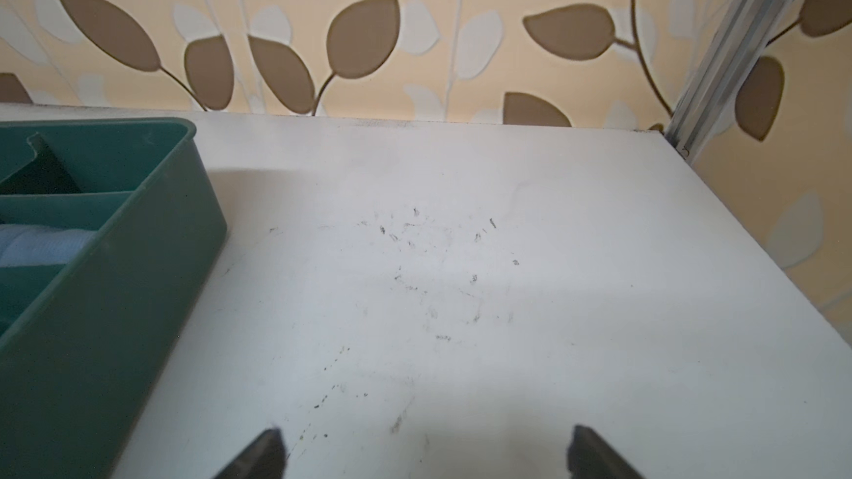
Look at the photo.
- how far do I still have to push forward to be even with the green tray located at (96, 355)
[cm]
= 5.8
- Where does the green tray sit, left or right, with respect to the gripper?
= left
